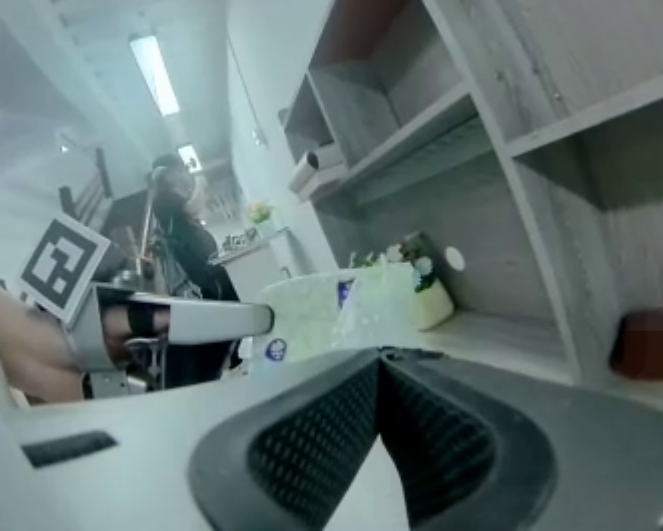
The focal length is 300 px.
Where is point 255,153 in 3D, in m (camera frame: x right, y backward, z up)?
(-0.599, -2.183, 0.830)

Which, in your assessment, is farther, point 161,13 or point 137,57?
point 137,57

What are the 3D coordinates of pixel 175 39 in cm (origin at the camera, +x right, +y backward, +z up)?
(-132.5, -187.8, 170.1)

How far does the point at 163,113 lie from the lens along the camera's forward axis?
2.68 metres

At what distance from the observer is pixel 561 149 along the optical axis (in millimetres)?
229

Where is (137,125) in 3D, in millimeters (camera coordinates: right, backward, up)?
(-2102, -2738, 1356)

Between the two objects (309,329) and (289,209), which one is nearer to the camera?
(309,329)

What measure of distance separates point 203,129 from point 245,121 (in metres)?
1.25

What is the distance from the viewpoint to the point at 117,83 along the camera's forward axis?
7.057 feet

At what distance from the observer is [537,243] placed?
0.22m

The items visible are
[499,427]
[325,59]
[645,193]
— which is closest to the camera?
[499,427]

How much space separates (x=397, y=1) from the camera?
33.3 cm

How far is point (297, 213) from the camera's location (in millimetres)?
1763

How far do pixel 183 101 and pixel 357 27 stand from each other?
2.88 meters

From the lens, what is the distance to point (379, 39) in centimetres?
43.5

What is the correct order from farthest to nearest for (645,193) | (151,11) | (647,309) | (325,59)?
(151,11), (325,59), (647,309), (645,193)

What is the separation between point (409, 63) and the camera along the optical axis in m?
0.41

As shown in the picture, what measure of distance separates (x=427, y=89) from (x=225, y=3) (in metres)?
2.00

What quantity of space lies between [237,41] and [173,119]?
1624mm

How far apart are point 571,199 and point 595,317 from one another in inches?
4.97

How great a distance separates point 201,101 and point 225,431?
3.25 m

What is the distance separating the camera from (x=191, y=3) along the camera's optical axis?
5.304 ft

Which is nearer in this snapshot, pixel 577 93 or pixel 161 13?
pixel 577 93
